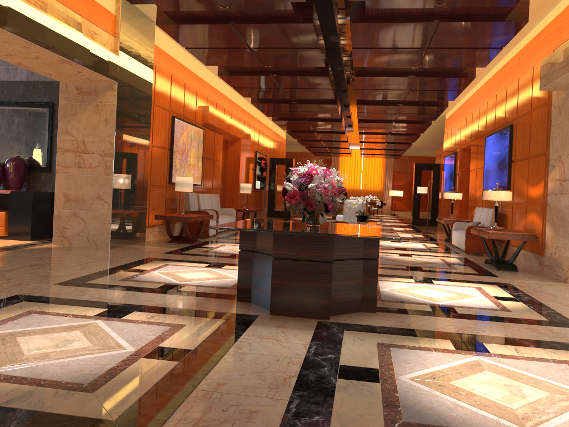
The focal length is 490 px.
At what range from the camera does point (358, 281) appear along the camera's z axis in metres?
4.49

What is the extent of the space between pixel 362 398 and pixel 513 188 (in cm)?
789

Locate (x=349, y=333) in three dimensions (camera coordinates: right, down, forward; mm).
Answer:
(498, 1078, 3791)

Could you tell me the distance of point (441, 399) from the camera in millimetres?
2627

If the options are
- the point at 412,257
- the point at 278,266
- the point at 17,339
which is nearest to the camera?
the point at 17,339

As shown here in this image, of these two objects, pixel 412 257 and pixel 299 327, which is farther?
pixel 412 257

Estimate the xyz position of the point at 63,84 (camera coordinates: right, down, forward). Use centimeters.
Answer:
(-369, -182, 823)

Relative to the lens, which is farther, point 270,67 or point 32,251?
point 270,67

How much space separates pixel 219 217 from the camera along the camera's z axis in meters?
12.0

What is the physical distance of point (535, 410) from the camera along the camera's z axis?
8.34 feet

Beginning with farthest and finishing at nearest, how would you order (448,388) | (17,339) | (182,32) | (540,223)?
(540,223)
(182,32)
(17,339)
(448,388)

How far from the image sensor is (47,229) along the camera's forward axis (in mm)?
9054

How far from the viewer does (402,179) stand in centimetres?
3105

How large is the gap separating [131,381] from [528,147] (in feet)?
26.2

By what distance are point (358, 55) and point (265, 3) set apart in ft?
7.40

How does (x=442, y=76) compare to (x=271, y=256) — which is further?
(x=442, y=76)

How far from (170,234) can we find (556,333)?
6874 mm

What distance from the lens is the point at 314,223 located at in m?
4.81

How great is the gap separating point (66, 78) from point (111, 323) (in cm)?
553

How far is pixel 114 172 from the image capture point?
8100mm

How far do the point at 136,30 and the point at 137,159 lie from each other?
2.25 m

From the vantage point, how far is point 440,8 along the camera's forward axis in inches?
235

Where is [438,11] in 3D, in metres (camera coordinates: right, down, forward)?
(1.90, -2.24, 6.07)
